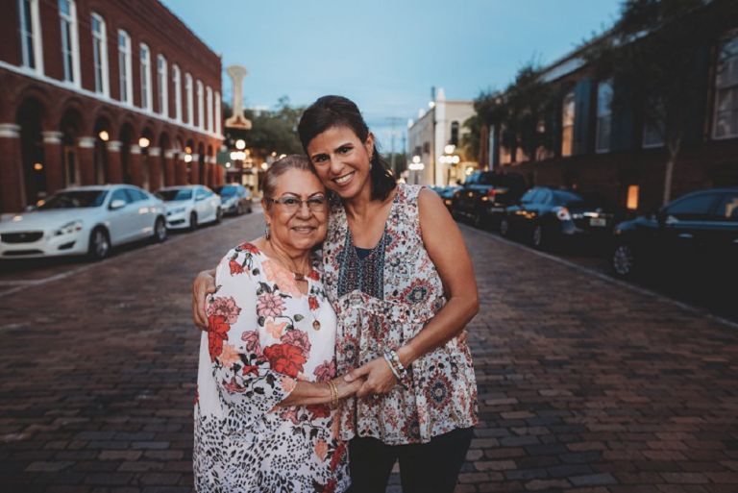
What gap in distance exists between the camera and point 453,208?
2134 cm

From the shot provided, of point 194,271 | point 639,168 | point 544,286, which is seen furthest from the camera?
point 639,168

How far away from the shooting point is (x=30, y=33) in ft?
53.4

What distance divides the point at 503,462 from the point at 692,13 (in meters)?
13.0

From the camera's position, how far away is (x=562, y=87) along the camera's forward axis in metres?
23.2

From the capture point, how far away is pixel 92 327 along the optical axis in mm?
5980

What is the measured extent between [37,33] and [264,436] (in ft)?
64.7

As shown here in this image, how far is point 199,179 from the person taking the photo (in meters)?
34.0

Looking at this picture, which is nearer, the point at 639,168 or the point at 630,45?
the point at 630,45

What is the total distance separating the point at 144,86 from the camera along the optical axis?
25.0 m

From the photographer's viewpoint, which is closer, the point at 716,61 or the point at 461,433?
the point at 461,433

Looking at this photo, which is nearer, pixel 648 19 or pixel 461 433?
pixel 461 433

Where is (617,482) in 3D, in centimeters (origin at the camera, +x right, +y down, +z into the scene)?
(146, 139, 292)

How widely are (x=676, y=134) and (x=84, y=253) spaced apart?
47.8 feet

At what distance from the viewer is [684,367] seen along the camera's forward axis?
4730 millimetres

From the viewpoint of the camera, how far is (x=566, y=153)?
77.3ft

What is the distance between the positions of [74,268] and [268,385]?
401 inches

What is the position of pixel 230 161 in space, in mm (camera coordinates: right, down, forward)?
(-9281, -5652, 33312)

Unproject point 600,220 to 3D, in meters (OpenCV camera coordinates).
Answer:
(5.26, -0.59, 11.34)

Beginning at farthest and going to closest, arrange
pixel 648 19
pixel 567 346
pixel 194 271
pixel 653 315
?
pixel 648 19 > pixel 194 271 > pixel 653 315 > pixel 567 346

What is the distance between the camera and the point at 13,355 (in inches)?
198

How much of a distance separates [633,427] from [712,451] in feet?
1.55

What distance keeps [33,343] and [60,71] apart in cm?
1586
